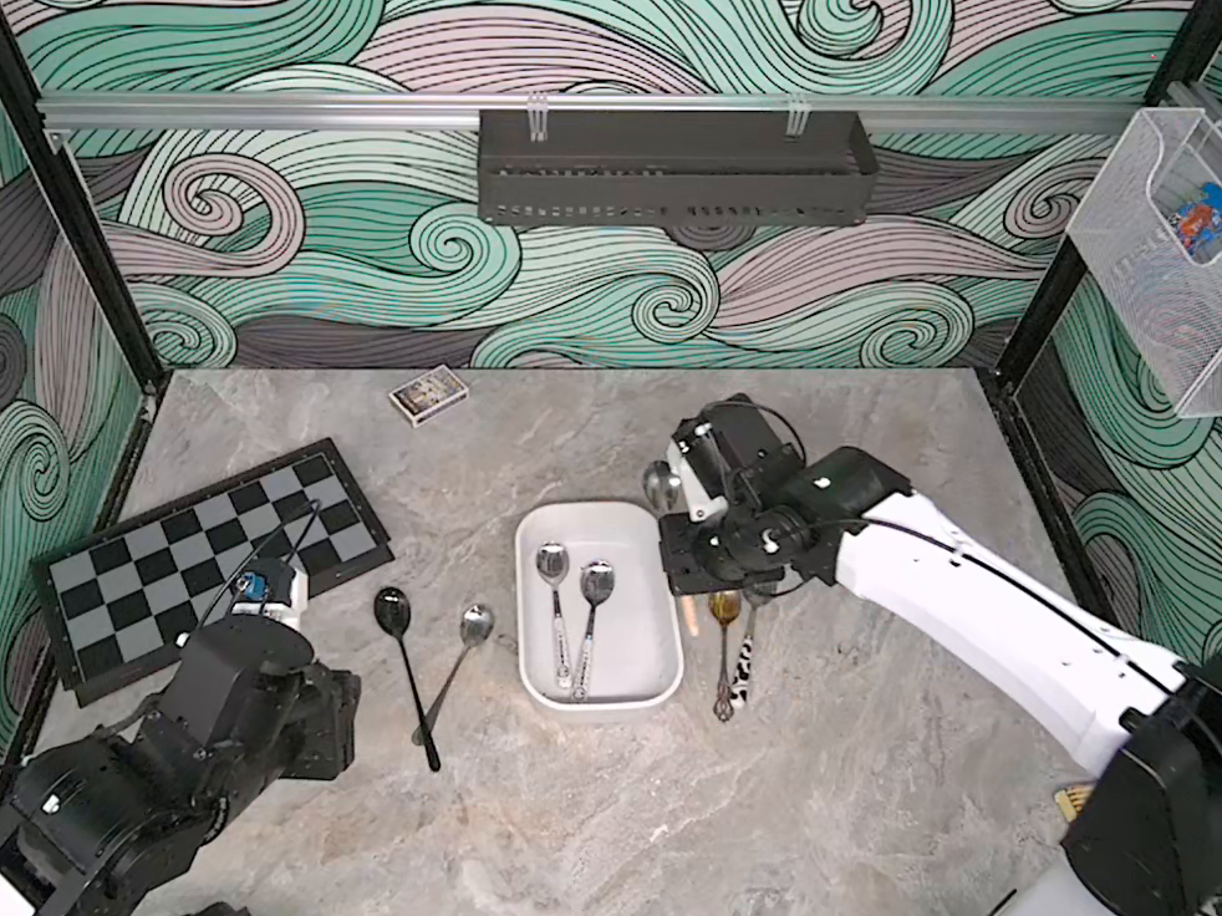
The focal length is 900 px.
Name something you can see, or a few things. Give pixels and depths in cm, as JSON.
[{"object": "steel spoon plain handle", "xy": [477, 622], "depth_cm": 97.3}, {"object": "small card box", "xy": [424, 396], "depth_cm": 119.1}]
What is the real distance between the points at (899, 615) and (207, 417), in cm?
92.7
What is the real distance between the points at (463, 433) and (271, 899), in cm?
57.7
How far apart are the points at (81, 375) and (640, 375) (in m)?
0.716
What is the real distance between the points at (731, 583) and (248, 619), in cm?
39.2
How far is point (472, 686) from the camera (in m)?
0.948
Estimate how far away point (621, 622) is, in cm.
98.6
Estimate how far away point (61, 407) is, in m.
1.065
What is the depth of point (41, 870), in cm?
42.9
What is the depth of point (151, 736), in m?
0.493
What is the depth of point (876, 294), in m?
1.183
